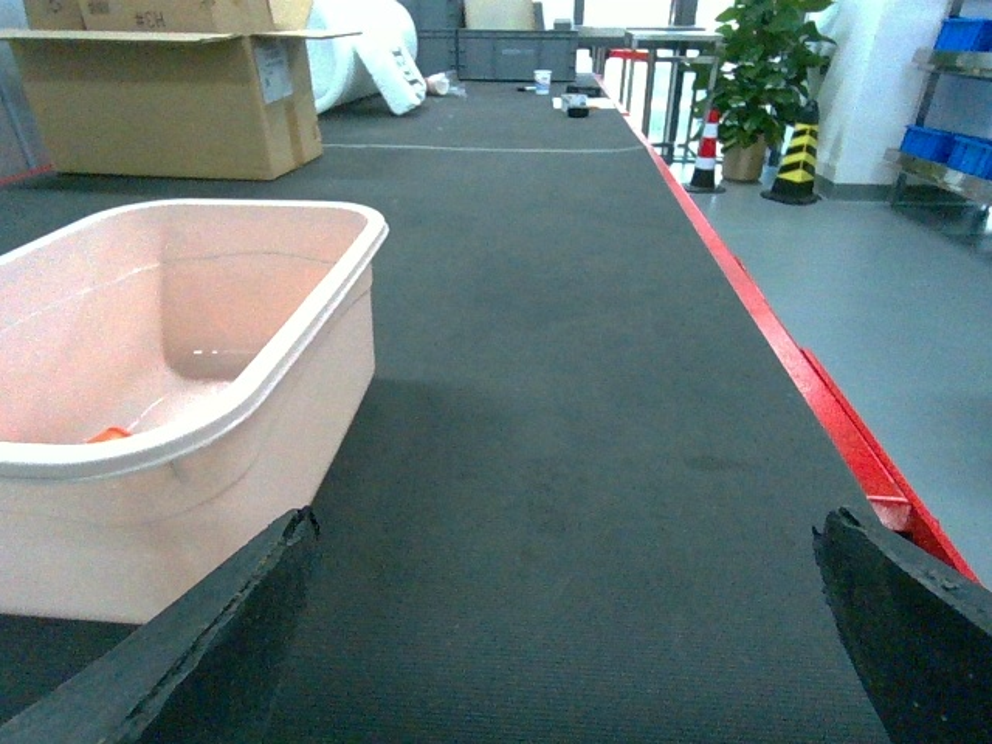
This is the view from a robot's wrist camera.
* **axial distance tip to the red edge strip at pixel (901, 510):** 25.7 cm
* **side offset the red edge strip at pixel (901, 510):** right 26.2 cm
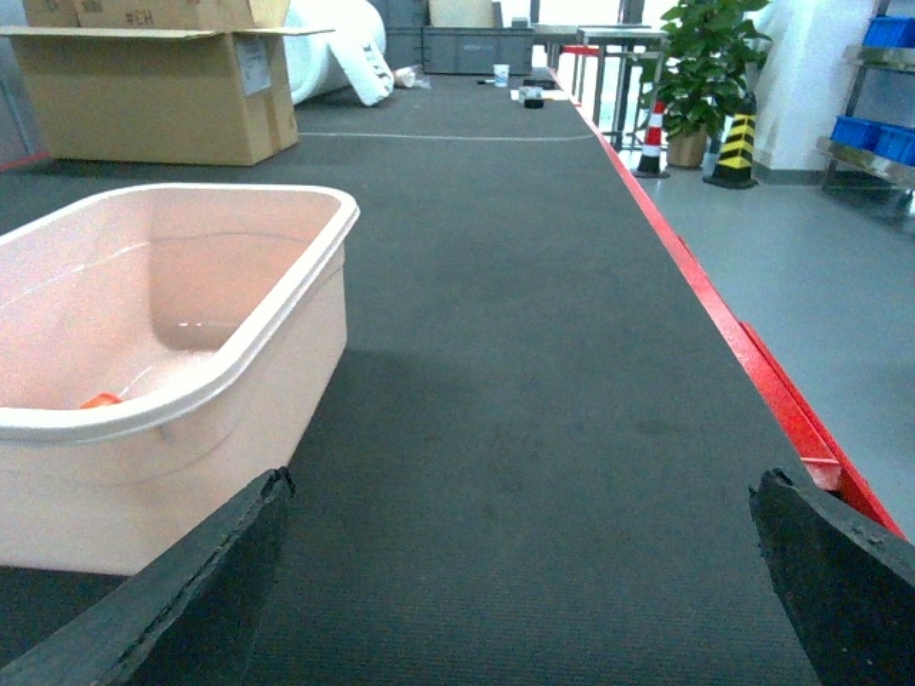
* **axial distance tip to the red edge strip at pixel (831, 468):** 25.9 cm
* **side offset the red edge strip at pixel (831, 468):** right 26.2 cm
